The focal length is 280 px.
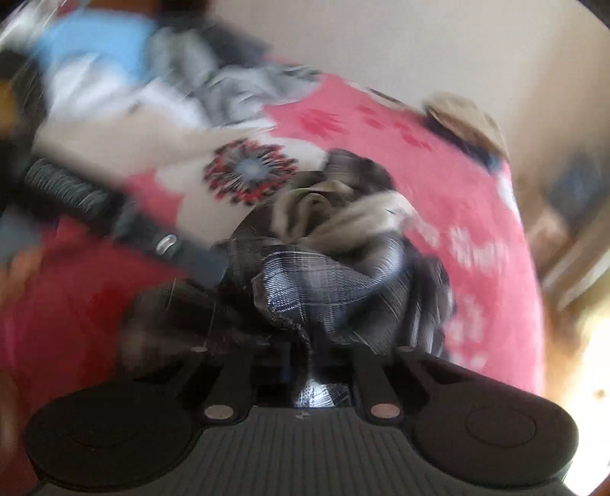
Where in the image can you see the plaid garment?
(327,290)

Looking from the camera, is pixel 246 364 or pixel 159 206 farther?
pixel 159 206

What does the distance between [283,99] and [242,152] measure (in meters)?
0.184

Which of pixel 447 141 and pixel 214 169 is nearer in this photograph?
pixel 214 169

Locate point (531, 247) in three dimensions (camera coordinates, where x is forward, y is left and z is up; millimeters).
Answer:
(1158, -1200, 87)

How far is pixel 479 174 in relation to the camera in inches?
20.60

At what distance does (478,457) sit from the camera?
38 millimetres

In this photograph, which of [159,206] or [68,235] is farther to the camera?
[159,206]

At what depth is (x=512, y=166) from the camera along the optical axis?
1.168m

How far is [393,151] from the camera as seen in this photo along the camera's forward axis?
46.7cm

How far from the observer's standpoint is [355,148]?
0.437 metres

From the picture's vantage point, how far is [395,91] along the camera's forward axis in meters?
1.236

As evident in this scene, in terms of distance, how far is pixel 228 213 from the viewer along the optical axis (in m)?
0.302

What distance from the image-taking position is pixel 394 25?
988mm

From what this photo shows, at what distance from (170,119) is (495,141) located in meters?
0.674

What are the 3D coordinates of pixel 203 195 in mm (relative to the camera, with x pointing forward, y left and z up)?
(310, 114, 79)

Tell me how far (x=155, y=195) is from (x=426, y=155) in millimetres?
476

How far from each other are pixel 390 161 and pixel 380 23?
1.195 metres
